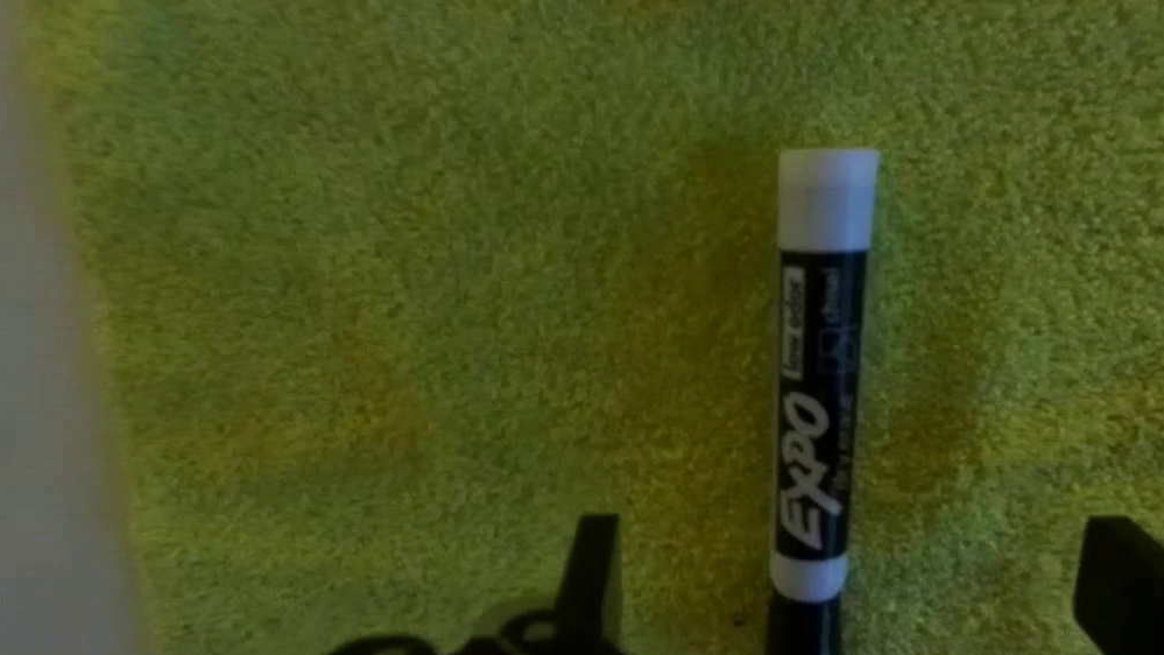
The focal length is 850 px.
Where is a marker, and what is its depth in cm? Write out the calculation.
Position in the image: (810, 408)
Endpoints: (776, 425), (855, 427)
Apparent size = √((855 − 776)² + (427 − 425)²) = 79 px
Physical size ≈ 1.6 cm
Distance from the camera = focal length × physical size ÷ apparent size = 850 × 1.6 ÷ 79 = 17.2 cm
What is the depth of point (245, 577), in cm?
23.2
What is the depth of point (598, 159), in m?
0.182
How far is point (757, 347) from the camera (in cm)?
18.9
